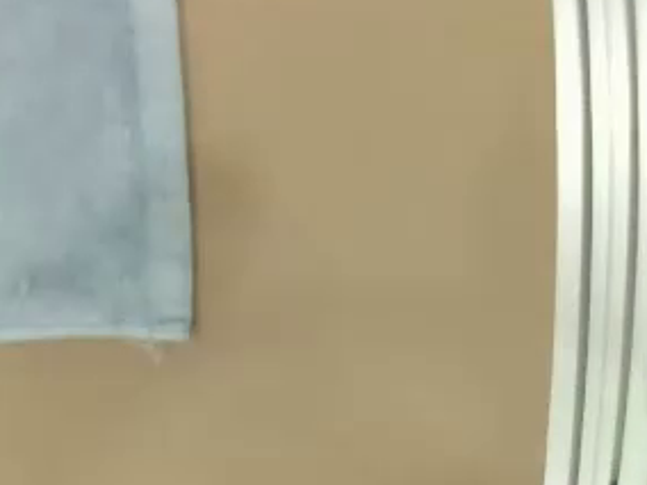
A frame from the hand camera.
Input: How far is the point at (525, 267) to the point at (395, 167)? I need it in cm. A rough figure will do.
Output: 7 centimeters.
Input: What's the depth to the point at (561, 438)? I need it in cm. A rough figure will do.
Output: 53 centimeters.
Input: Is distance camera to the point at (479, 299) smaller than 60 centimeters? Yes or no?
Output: Yes.
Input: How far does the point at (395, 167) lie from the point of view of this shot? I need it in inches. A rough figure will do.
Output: 14 inches.
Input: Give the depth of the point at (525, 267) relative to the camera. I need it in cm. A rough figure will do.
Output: 36 centimeters.
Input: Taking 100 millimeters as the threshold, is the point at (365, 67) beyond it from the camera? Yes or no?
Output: Yes.
